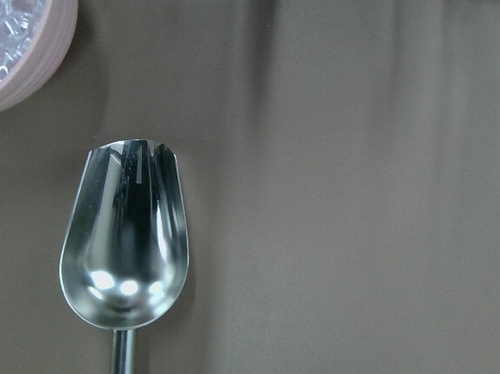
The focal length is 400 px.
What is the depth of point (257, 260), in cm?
34.4
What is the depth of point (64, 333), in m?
0.344
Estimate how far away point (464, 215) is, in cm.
34.4
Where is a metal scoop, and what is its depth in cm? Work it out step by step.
Pixel: (125, 260)
Opposite edges: (63, 248), (184, 279)
Apparent size = √((184 - 63)² + (279 - 248)²) = 125 px
Physical size ≈ 9.5 cm
Distance = focal length × physical size / apparent size = 400 × 9.5 / 125 = 30.4 cm
